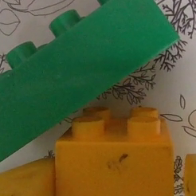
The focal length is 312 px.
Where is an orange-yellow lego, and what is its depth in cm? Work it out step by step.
Pixel: (113, 174)
Edge pixels: (56, 178), (173, 178)
Apparent size = 173 - 56 = 117 px
True size ≈ 3.2 cm
Depth = focal length × true size / apparent size = 312 × 3.2 / 117 = 8.5 cm
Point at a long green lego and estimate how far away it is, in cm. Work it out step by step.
Pixel: (68, 73)
Edge pixels: (43, 45), (85, 105)
Apparent size = √((85 - 43)² + (105 - 45)²) = 73 px
True size ≈ 1.9 cm
Depth = focal length × true size / apparent size = 312 × 1.9 / 73 = 8.1 cm
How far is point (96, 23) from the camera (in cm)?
8.2
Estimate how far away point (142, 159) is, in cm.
8.2
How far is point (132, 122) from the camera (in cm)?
8.9
